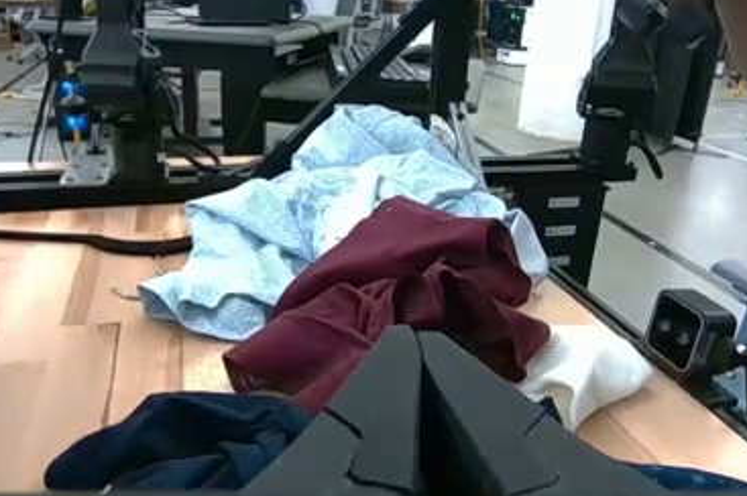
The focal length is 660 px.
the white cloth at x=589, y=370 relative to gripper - right 14.2 cm, down 16.8 cm and forward 27.7 cm
